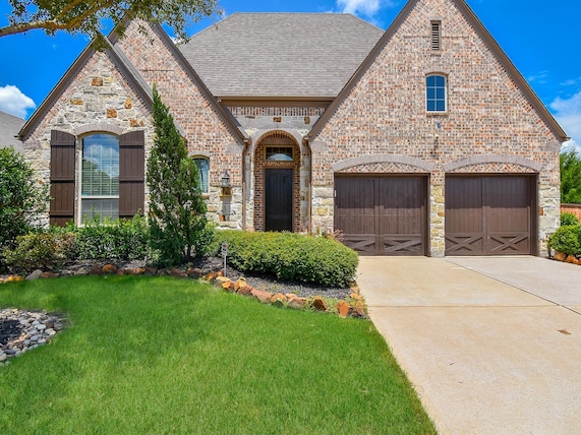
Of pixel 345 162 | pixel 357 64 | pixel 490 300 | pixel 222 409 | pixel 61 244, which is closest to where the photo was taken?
pixel 222 409

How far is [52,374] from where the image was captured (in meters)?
2.75

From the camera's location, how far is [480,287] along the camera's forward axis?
609 cm

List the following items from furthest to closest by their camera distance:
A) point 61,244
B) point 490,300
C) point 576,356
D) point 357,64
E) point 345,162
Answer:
1. point 357,64
2. point 345,162
3. point 61,244
4. point 490,300
5. point 576,356

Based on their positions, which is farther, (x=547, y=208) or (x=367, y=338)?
(x=547, y=208)

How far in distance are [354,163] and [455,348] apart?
6890 mm

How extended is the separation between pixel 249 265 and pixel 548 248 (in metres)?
9.53

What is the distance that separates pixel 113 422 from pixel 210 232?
5069mm

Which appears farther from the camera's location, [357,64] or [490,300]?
[357,64]

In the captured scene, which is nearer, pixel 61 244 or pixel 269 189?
pixel 61 244

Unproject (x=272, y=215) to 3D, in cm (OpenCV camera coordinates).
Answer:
(-67, -5, 1127)

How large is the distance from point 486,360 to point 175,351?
329 centimetres

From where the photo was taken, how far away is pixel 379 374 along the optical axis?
285 centimetres

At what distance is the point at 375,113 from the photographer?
9.63m

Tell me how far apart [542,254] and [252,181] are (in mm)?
9566

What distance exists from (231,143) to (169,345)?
741 cm

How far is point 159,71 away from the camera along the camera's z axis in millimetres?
9861

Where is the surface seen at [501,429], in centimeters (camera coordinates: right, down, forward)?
(157, 158, 228)

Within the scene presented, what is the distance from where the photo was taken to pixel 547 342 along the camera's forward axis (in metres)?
3.69

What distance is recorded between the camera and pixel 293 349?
3.28 metres

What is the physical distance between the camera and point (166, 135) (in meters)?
6.03

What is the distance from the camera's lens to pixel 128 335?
3.51m

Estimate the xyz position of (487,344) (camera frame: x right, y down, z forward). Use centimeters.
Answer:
(235, 151, 365)
